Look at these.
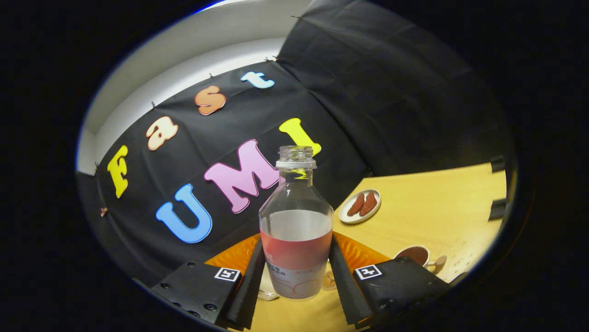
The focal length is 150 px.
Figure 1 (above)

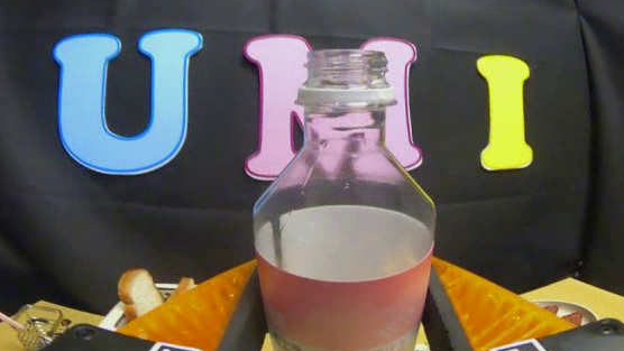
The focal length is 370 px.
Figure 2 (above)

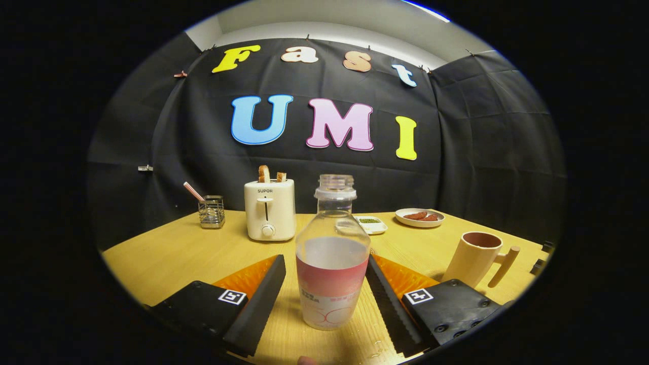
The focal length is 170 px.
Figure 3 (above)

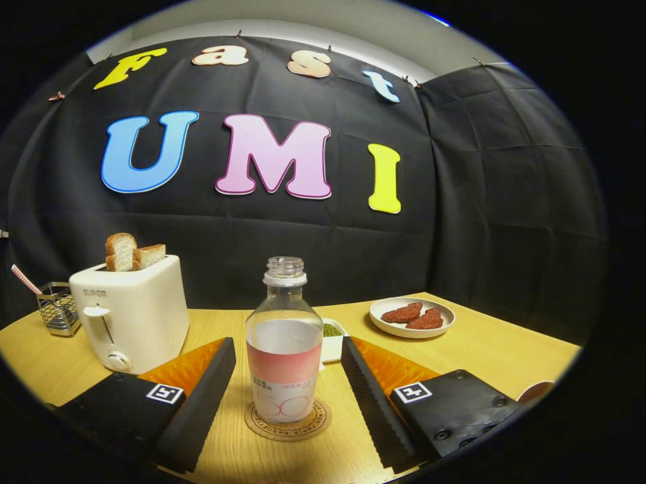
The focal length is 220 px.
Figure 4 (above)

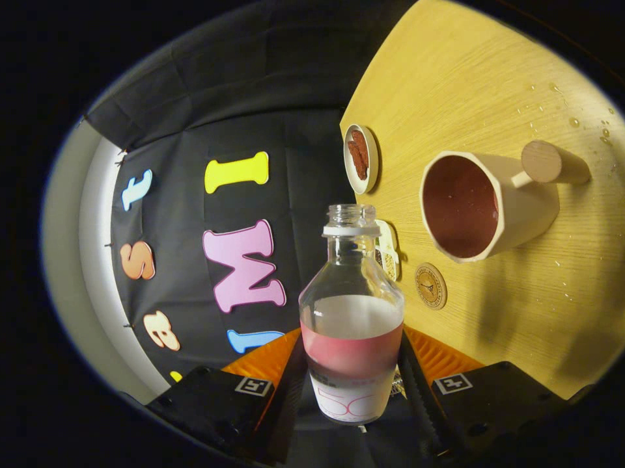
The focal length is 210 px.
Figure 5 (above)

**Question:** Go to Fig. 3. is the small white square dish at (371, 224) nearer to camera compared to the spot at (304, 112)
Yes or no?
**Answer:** Yes

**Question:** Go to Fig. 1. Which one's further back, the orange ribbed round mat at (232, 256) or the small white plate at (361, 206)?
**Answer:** small white plate

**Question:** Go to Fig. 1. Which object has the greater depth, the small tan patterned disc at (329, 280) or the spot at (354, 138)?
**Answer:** spot at (354, 138)

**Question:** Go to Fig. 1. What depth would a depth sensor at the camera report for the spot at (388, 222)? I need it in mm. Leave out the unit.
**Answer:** 434

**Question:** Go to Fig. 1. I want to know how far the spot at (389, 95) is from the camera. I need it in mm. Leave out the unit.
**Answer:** 693

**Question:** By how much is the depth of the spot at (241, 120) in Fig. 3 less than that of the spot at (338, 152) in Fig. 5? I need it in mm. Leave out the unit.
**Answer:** 207

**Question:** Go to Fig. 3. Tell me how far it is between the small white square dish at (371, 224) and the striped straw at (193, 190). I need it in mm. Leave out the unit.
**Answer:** 565

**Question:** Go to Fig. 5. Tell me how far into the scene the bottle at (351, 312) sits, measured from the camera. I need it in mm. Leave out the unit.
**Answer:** 96

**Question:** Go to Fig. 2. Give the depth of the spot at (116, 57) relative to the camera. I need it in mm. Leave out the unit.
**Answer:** 585

